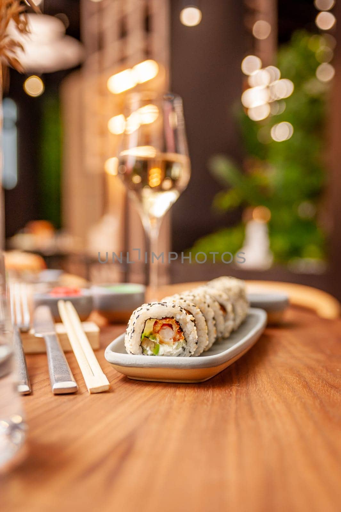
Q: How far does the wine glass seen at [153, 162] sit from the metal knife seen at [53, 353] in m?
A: The distance is about 0.211 m.
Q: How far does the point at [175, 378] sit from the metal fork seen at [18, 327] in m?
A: The distance is about 0.162 m.
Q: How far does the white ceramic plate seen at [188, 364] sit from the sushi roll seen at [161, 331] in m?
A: The distance is about 0.036 m.
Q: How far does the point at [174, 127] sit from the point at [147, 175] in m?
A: The distance is about 0.049 m.
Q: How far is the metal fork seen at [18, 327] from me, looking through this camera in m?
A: The metal fork seen at [18, 327] sits about 0.542 m away.
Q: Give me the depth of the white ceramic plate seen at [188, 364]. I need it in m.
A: Approximately 0.432 m.
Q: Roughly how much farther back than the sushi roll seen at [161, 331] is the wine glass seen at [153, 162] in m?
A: By about 0.146 m.
